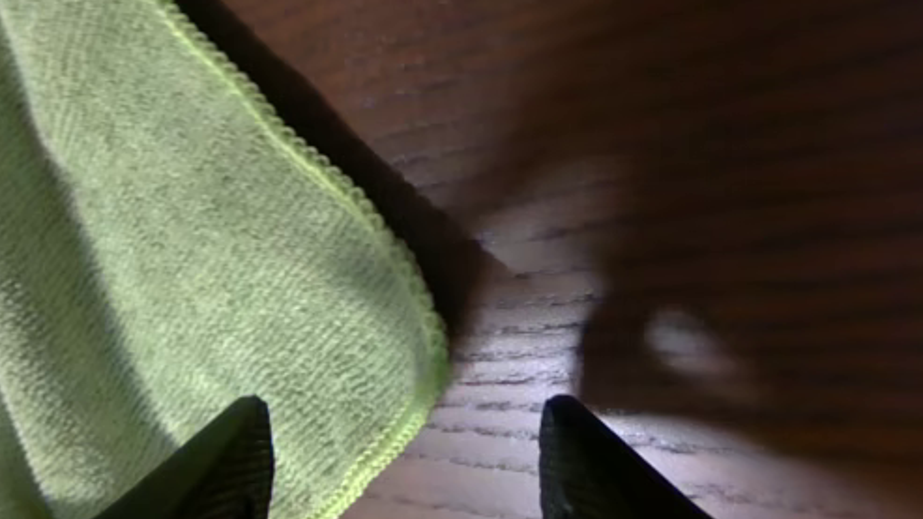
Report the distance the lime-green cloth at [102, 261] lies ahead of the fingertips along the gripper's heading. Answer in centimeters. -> Around 5.4 cm
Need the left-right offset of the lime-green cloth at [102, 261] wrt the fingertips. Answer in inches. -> Left: 2.8 in
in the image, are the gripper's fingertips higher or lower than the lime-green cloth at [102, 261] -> Lower
